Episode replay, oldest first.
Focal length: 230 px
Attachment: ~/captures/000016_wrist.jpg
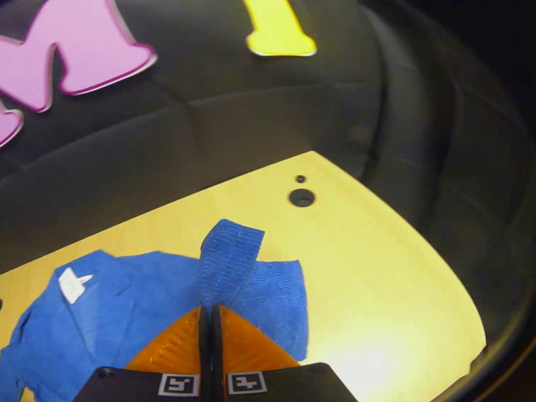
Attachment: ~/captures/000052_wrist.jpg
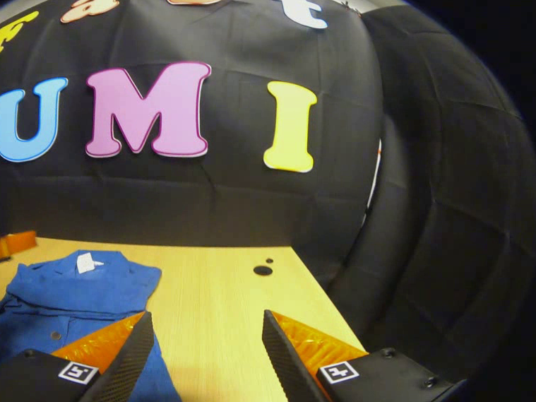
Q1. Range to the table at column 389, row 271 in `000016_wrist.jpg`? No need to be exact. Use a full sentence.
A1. The camera sees the table at column 389, row 271 in `000016_wrist.jpg` at a depth of 0.32 metres.

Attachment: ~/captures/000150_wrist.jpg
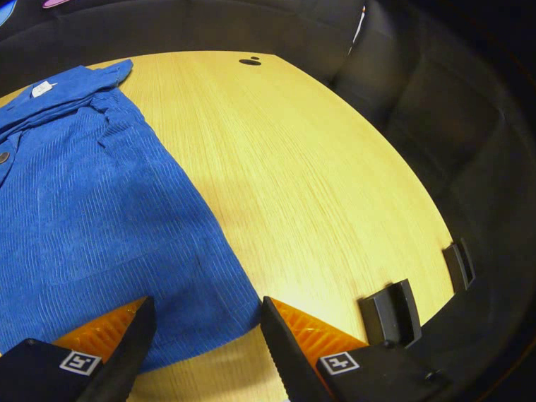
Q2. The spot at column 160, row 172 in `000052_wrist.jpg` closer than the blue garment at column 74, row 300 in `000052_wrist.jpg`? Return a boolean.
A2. False

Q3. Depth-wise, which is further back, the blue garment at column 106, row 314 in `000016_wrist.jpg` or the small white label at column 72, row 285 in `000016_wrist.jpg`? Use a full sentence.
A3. Of the blue garment at column 106, row 314 in `000016_wrist.jpg` and the small white label at column 72, row 285 in `000016_wrist.jpg`, the camera is farther from the small white label.

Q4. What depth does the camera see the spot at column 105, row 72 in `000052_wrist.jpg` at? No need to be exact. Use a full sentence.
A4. Looking through the camera, the spot at column 105, row 72 in `000052_wrist.jpg` is about 0.42 metres away.

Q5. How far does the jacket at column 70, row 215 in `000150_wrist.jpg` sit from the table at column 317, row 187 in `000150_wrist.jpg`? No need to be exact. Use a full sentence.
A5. The distance separating the table at column 317, row 187 in `000150_wrist.jpg` and the jacket at column 70, row 215 in `000150_wrist.jpg` is roughly 0.24 metres.

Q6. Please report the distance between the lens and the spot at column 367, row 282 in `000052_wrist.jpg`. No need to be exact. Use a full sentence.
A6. The camera sees the spot at column 367, row 282 in `000052_wrist.jpg` at a depth of 0.78 metres.

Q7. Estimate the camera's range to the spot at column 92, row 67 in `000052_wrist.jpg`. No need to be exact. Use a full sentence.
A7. In camera coordinates, the spot at column 92, row 67 in `000052_wrist.jpg` has a depth of 0.39 metres.

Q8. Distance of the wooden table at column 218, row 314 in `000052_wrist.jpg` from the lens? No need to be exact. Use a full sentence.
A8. The camera sees the wooden table at column 218, row 314 in `000052_wrist.jpg` at a depth of 0.41 metres.

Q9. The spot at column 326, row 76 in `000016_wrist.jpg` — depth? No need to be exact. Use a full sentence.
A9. The z-distance from the camera to the spot at column 326, row 76 in `000016_wrist.jpg` is 0.45 metres.

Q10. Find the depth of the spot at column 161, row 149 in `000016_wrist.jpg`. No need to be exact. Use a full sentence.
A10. The spot at column 161, row 149 in `000016_wrist.jpg` lies at roughly 0.38 metres from the camera.

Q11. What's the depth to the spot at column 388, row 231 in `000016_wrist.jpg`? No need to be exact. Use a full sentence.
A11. The depth at the spot at column 388, row 231 in `000016_wrist.jpg` is 0.39 metres.

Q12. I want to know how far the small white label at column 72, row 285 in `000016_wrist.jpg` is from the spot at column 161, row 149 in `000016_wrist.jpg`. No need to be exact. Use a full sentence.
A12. The estimated distance from the spot at column 161, row 149 in `000016_wrist.jpg` to the small white label at column 72, row 285 in `000016_wrist.jpg` is 0.36 metres.

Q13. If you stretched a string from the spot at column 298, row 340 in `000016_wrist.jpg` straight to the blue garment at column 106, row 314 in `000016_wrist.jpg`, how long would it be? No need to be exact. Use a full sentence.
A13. In the real scene, the spot at column 298, row 340 in `000016_wrist.jpg` and the blue garment at column 106, row 314 in `000016_wrist.jpg` are separated by 0.30 metres, point to point.

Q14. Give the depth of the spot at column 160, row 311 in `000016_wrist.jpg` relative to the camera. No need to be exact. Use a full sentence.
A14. Looking through the camera, the spot at column 160, row 311 in `000016_wrist.jpg` is about 0.26 metres away.

